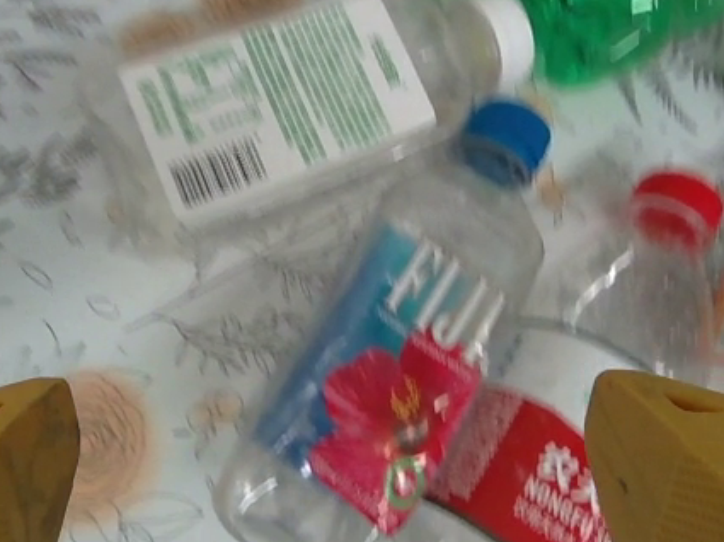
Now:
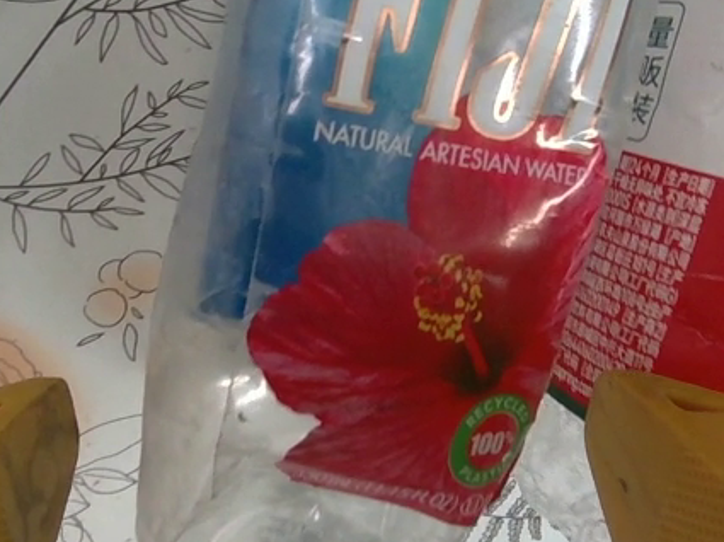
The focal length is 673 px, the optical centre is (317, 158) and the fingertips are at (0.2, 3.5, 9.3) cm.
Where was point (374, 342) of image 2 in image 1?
[372, 402]
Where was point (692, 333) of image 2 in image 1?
[500, 462]
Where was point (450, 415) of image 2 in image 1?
[393, 456]
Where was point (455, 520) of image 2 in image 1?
[379, 526]
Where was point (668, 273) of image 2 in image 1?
[497, 437]
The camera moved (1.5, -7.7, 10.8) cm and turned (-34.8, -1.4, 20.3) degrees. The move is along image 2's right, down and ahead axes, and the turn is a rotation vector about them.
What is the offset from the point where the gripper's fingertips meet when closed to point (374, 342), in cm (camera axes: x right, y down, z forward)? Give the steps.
Same point in image 1: (372, 402)
Lens distortion: small
Without the rotation = (372, 402) rotated by (34.8, 1.4, -20.3) degrees = (395, -49)
Disparity in y = -49 - 342 = -391 px
Pixels from centre = -49 - 158 = -207 px
Depth = (focal length * move down - pixels from centre * move ahead) / disparity = (673 * (-7.7) - (-207) * 10.8) / (-391) = (-5182.1 - (-2235.6)) / (-391) = -2946.5 / (-391) = 7.5 cm
Right of the camera = (x - centre x) * depth / focal length = (374 - 317) * 7.5 / 673 = 0.6 cm
Down from the camera = (y - centre y) * depth / focal length = (342 - 158) * 7.5 / 673 = 2.1 cm
Offset = (right, down, depth) - fingertips = (0.6, 2.1, 7.5) - (0.2, 3.5, 9.3) = (0.4, -1.4, -1.8) cm
Between the fingers? no
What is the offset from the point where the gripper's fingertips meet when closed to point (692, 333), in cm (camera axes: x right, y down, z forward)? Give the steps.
Same point in image 1: (500, 462)
Lens distortion: small
Without the rotation = (500, 462) rotated by (34.8, 1.4, -20.3) degrees = (528, -39)
Disparity in y = -39 - 333 = -372 px
Pixels from centre = -39 - 158 = -197 px
Depth = (focal length * move down - pixels from centre * move ahead) / disparity = (673 * (-7.7) - (-197) * 10.8) / (-372) = (-5182.1 - (-2127.6)) / (-372) = -3054.5 / (-372) = 8.2 cm
Right of the camera = (x - centre x) * depth / focal length = (692 - 317) * 8.2 / 673 = 4.6 cm
Down from the camera = (y - centre y) * depth / focal length = (333 - 158) * 8.2 / 673 = 2.1 cm
Offset = (right, down, depth) - fingertips = (4.6, 2.1, 8.2) - (0.2, 3.5, 9.3) = (4.4, -1.4, -1.1) cm
Between the fingers? maybe
